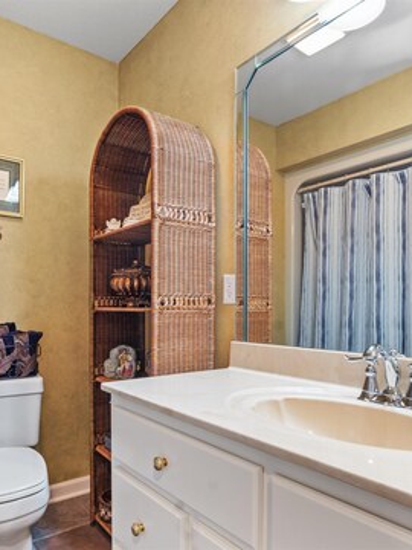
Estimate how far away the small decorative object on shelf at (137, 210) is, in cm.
167.2
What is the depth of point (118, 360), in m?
1.899
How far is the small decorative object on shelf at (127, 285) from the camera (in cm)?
183.6
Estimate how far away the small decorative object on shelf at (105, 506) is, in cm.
183.1
